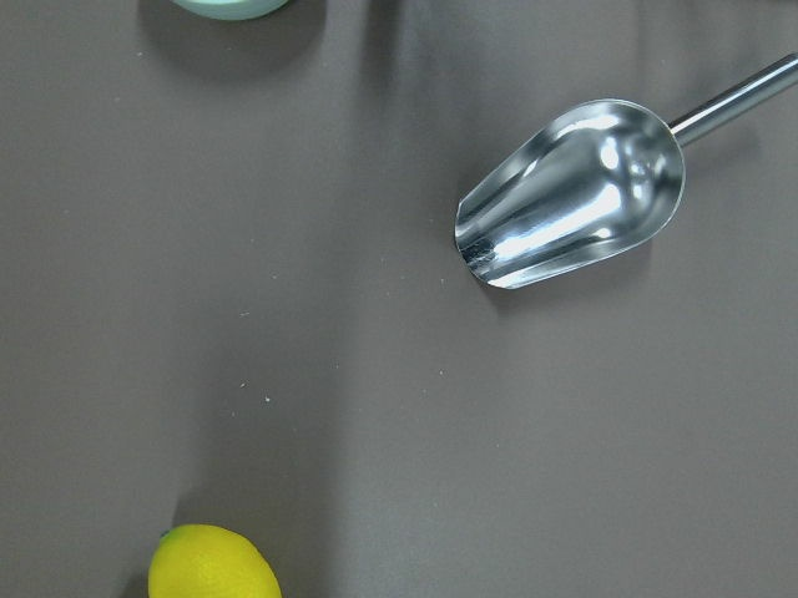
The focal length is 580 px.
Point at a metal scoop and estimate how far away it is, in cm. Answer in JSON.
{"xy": [591, 187], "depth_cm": 37.3}
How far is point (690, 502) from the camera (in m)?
0.385
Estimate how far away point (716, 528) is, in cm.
38.3
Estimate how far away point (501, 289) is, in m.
0.396
